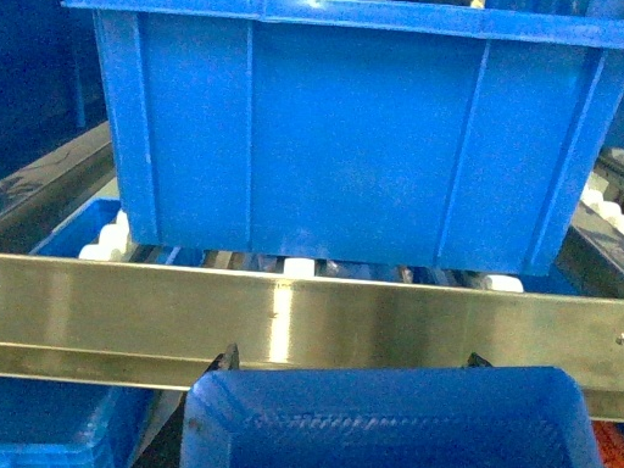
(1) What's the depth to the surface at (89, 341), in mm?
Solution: 312
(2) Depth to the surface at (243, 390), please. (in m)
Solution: 0.07
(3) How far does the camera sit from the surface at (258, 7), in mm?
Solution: 272
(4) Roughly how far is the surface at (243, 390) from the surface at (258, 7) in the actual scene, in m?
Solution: 0.25
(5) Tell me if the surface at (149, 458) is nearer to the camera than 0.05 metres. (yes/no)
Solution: No.
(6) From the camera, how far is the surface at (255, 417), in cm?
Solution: 6
